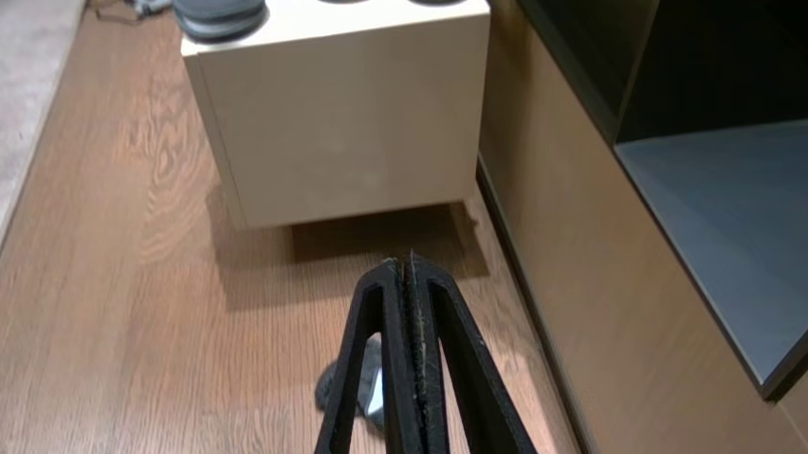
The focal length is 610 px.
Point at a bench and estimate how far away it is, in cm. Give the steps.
Position in the image: (334, 121)
Opposite edges: (200, 112), (485, 72)
Size in pixels = sqrt((485 - 200)^2 + (112 - 72)^2) = 288 px
Actual size: about 37.0 cm
Depth = focal length * actual size / size in pixels = 610 * 37.0 / 288 = 78.4 cm
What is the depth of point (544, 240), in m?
0.81
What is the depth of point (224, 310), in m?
0.97
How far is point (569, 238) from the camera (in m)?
0.73
